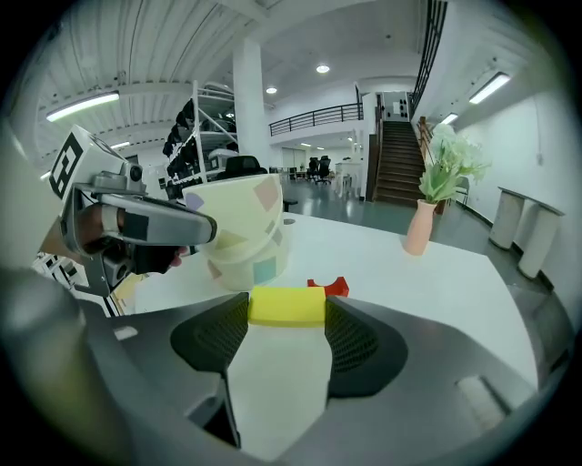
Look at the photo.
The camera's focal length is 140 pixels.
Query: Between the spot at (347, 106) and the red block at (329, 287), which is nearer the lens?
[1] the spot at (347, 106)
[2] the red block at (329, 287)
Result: 2
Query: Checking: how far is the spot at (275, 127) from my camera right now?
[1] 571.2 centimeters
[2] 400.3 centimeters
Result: 1
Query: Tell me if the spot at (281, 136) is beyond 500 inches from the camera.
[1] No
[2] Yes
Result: 1
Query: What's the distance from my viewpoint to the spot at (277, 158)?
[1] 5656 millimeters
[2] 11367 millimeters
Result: 1
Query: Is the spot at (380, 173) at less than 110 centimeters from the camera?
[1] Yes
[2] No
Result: 2
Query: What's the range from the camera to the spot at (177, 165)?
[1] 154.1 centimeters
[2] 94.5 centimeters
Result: 1
